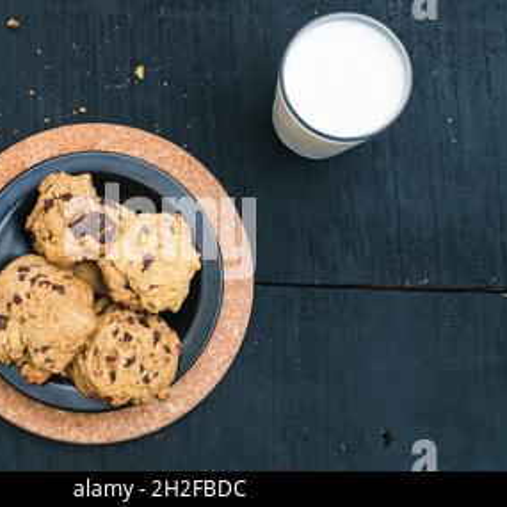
- Depth reading at the round cork trivet? Measure in centimeters. Use a full sentence.
- The distance between the lens and the round cork trivet is 79.1 cm.
- What distance separates the chocolate chip cookie at pixel (38, 317) from the camera? Measure in centimeters. Use a full sentence.
- The z-distance from the camera to the chocolate chip cookie at pixel (38, 317) is 74.0 cm.
- Estimate the camera's range to the stack of cookies. Measure in centimeters. Use a full sentence.
- The stack of cookies is at a depth of 76.6 cm.
- How much distance separates the camera from the glass of milk? Measure in centimeters. Use a full sentence.
- The distance from the camera to the glass of milk is 76.1 cm.
- what depth is the black ceramic plate at
Measure in centimeters. Use a full sentence.
- Looking through the camera, the black ceramic plate is about 78.3 cm away.
- More than 100 cm between the camera and pixel (262, 164)? (yes/no)
- No.
- Pixel (253, 424) is how far from the camera? Measure in centimeters. Tell me briefly.
- Pixel (253, 424) has a depth from the camera of 82.1 cm.
- Distance of pixel (244, 317) from the lens? Measure in centimeters. Use a full sentence.
- As far as I can tell, pixel (244, 317) is 80.4 cm from the camera.
